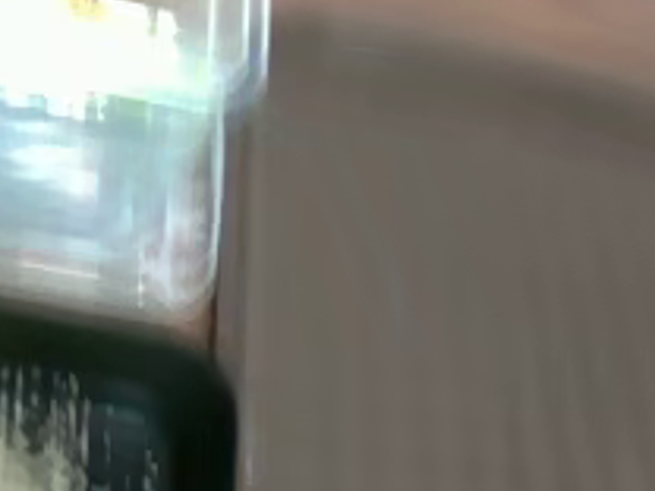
Please tell me the depth of the point at column 436, row 86 as seen from the camera.
(A) 19.3 inches
(B) 10.9 inches
(C) 33.9 inches
Answer:
(A) 19.3 inches
I'm trying to tell which is farther from the camera, the point at column 300, row 124 or the point at column 596, row 130.
(A) the point at column 300, row 124
(B) the point at column 596, row 130
Answer:
(B) the point at column 596, row 130
What's the distance to the point at column 215, row 328 from the camera position?
(A) 7.6 inches
(B) 4.1 inches
(C) 26.6 inches
(D) 14.3 inches
Answer:
(D) 14.3 inches
In this picture, how far from the camera is the point at column 357, row 306?
(A) 4.0 inches
(B) 30.4 inches
(C) 7.9 inches
(D) 15.5 inches
Answer:
(D) 15.5 inches
depth from camera for the point at column 577, row 369
(A) 16.3 inches
(B) 8.7 inches
Answer:
(A) 16.3 inches
